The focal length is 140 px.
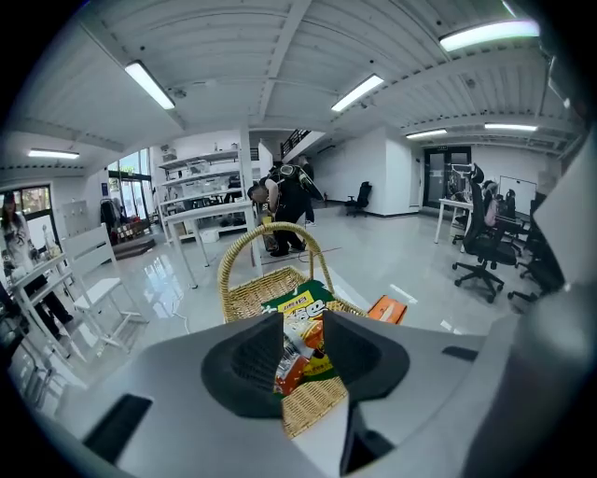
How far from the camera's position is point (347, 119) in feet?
9.61

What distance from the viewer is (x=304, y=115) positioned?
9.250 feet

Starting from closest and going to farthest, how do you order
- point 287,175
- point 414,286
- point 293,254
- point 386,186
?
point 414,286
point 287,175
point 293,254
point 386,186

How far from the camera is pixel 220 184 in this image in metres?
2.65

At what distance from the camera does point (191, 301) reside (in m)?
1.04

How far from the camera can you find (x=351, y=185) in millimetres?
4668

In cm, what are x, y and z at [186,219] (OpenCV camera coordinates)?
(-100.3, -19.6, 101.1)

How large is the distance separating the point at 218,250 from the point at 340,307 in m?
2.48

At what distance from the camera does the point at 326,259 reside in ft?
5.80

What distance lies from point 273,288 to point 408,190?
543.1 cm

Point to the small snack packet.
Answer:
(299, 358)

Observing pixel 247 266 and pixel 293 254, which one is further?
pixel 293 254

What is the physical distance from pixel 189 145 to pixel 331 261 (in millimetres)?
7710

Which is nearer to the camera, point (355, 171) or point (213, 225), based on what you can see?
point (213, 225)

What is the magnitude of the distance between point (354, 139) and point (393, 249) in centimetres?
410.7

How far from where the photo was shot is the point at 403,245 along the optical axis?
6.461 feet

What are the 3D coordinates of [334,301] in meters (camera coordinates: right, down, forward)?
(0.047, 0.084, 0.189)

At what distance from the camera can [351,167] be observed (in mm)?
4418
